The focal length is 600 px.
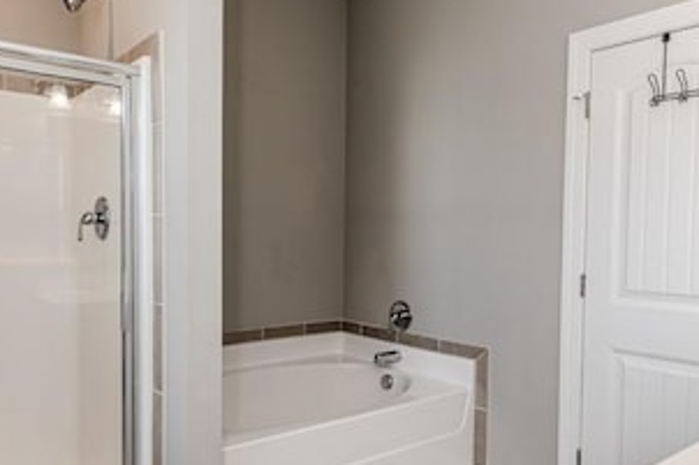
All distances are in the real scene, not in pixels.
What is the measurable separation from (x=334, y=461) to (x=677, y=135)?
1.77 m

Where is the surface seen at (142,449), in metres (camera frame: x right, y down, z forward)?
(-0.73, 0.76, 2.01)

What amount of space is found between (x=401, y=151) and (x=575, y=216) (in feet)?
3.48

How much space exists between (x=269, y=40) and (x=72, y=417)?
2133 mm

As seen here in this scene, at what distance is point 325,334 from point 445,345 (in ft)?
2.64

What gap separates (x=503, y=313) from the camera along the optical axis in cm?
277

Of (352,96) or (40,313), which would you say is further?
(352,96)

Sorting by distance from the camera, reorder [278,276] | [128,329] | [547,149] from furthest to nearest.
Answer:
1. [278,276]
2. [547,149]
3. [128,329]

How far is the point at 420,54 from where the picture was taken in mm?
3174

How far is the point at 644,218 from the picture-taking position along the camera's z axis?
2.32 meters

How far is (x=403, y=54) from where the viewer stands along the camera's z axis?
326 cm

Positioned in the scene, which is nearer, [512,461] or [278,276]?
[512,461]

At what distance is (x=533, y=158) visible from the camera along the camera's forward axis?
8.77 feet

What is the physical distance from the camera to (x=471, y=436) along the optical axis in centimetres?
287

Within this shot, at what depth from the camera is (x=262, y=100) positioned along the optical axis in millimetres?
3235

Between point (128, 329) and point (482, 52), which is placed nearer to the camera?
point (128, 329)

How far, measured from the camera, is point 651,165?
232 cm

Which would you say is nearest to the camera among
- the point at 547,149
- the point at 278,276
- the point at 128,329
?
the point at 128,329

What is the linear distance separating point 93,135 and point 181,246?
736 millimetres

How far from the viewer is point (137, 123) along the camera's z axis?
204 cm

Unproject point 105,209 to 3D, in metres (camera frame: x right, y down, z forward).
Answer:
(-0.92, -0.08, 2.18)

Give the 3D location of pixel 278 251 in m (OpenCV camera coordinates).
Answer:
(-0.40, 0.11, 3.30)

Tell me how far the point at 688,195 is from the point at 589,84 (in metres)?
0.59
